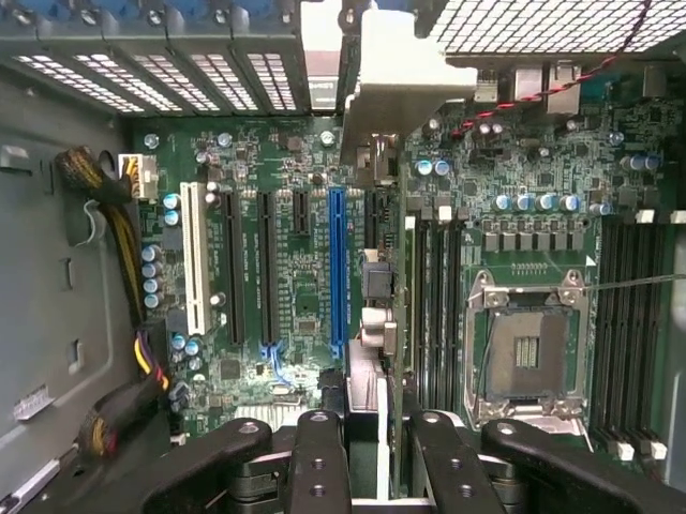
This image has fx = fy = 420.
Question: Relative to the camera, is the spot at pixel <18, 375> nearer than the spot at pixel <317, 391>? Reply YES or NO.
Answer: YES

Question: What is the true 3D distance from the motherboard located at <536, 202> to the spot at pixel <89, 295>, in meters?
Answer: It's about 0.248 m.

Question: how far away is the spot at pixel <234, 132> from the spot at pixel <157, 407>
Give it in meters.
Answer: Straight line: 0.160 m.

